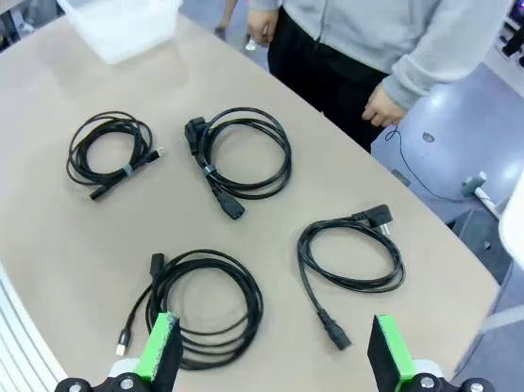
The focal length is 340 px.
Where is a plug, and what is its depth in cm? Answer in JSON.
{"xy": [334, 330], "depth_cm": 43.3}
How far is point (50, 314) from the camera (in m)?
0.41
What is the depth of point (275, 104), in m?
0.60
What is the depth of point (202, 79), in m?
0.61
